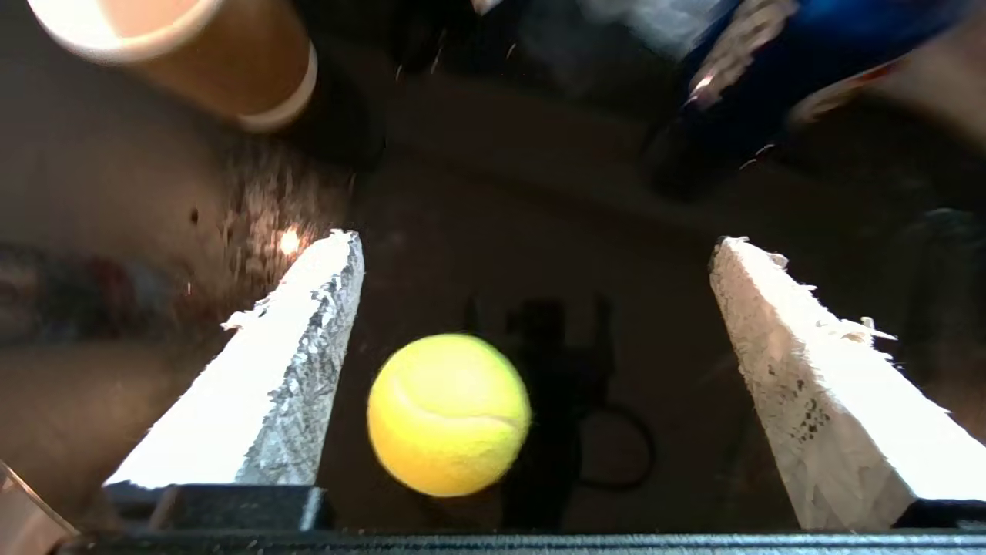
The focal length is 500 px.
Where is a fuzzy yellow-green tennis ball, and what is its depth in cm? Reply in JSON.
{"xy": [447, 407], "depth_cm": 19.4}
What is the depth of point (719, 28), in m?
0.190
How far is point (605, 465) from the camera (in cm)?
24.2
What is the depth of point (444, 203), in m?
0.268
